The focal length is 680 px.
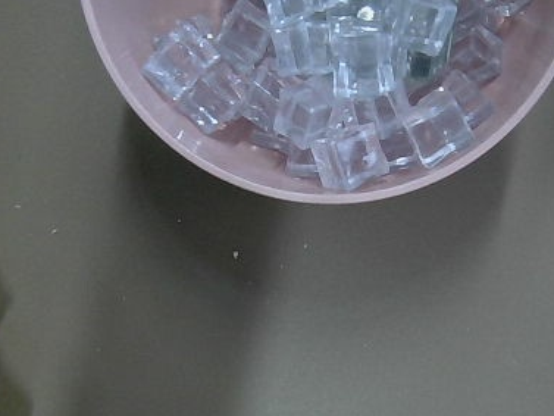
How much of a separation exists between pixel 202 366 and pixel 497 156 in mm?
191

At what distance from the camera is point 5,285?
1.234 ft

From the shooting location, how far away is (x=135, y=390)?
0.365 m

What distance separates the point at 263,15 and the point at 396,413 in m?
0.208

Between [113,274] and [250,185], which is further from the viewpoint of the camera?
[113,274]

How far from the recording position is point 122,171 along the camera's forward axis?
371 millimetres

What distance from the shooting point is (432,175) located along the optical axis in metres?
0.258

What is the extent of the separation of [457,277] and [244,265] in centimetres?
11.2

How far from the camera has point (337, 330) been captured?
35.3 centimetres

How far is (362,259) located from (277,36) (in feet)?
0.417

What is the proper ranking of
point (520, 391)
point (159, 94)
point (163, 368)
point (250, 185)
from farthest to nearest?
point (163, 368), point (520, 391), point (159, 94), point (250, 185)

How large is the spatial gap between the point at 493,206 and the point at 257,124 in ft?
0.428

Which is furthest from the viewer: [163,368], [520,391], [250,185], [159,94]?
[163,368]

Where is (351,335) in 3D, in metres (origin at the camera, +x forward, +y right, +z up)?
(0.352, 0.039, -0.067)

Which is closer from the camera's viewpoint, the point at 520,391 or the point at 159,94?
the point at 159,94

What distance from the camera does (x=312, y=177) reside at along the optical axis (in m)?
0.304

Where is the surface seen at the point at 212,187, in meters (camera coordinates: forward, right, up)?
(0.365, -0.034, 0.011)

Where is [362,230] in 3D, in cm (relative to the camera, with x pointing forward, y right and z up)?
(35.4, 4.5, -1.1)

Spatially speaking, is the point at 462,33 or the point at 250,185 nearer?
the point at 250,185

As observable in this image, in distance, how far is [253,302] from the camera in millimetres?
359

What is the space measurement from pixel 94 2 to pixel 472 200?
20.0 centimetres

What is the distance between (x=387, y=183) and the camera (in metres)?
0.276

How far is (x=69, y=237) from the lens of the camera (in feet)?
1.223
